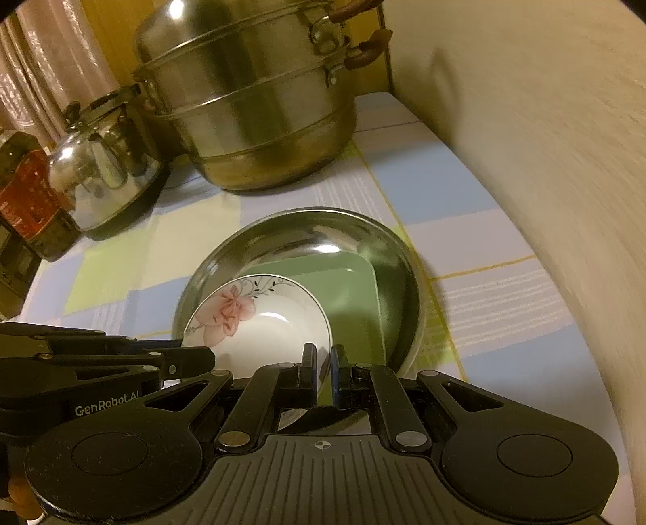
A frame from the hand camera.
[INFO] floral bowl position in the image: <259, 327>
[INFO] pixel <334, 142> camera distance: 353 mm
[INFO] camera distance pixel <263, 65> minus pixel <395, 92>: -256 mm
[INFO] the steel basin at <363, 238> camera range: 260 mm
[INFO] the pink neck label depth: pink neck label not found
